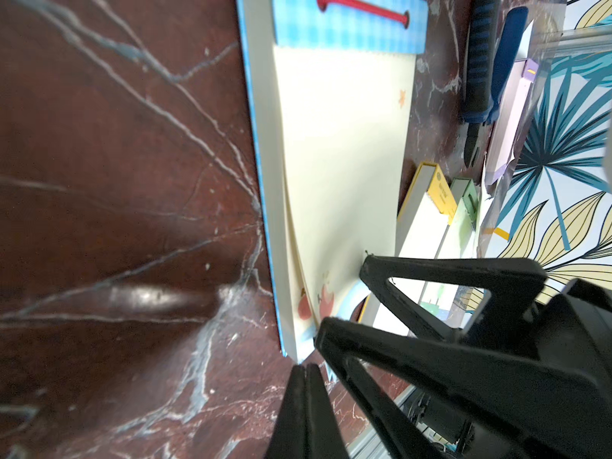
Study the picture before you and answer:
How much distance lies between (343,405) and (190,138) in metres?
0.232

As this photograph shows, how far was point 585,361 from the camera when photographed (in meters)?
0.078

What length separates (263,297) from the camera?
116 mm

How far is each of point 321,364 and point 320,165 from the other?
0.436 feet

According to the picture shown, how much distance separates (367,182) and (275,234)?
0.054 metres

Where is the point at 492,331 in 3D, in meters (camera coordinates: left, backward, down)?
(-0.092, -0.127, 0.047)

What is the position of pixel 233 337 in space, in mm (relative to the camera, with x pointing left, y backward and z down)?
(31, -110, 43)

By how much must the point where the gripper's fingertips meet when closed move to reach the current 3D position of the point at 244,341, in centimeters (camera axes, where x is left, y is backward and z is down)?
(2.7, -2.0, -0.3)

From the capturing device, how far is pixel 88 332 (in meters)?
0.070

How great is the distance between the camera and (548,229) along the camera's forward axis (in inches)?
24.48

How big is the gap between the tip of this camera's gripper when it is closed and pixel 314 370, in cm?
0.9

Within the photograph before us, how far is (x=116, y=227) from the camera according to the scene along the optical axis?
0.069m

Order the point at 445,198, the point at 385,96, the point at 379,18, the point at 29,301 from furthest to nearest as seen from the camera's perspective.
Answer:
the point at 445,198 → the point at 385,96 → the point at 379,18 → the point at 29,301

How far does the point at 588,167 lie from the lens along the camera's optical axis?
1.930ft

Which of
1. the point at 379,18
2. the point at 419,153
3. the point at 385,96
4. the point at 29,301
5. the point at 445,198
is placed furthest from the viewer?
the point at 445,198

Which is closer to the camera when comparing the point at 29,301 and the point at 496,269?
the point at 29,301

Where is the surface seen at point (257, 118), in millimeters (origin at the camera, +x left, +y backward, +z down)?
(16, -83, -34)

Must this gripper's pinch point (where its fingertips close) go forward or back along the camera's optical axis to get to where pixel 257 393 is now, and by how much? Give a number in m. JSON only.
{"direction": "forward", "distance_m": 0.036}

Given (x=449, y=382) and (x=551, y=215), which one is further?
(x=551, y=215)

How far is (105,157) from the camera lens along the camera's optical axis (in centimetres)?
6.3

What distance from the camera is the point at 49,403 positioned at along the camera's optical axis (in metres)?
0.068

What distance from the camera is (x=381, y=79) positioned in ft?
0.358

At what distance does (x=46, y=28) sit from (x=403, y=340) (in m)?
0.116

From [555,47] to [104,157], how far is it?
2.882ft

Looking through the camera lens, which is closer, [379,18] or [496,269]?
[379,18]

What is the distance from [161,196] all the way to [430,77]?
0.609 feet

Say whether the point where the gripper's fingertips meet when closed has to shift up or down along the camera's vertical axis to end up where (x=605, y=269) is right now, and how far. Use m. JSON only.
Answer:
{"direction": "down", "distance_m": 0.029}
